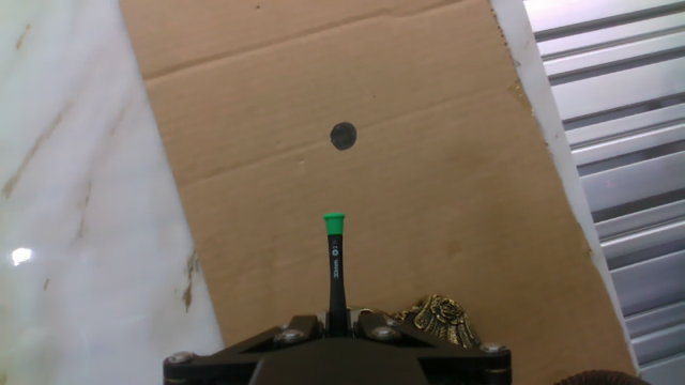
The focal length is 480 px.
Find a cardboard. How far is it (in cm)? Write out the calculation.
Pixel: (264, 70)
Endpoints: (196, 242), (540, 135)
Span in the image = sqrt((540 - 196)**2 + (242 - 135)**2) = 360 px
Real span ~ 28.7 cm
Depth = focal length * real span / span in the image = 480 * 28.7 / 360 = 38.3 cm
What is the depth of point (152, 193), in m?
0.370
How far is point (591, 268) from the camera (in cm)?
38.8
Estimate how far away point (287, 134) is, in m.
0.380
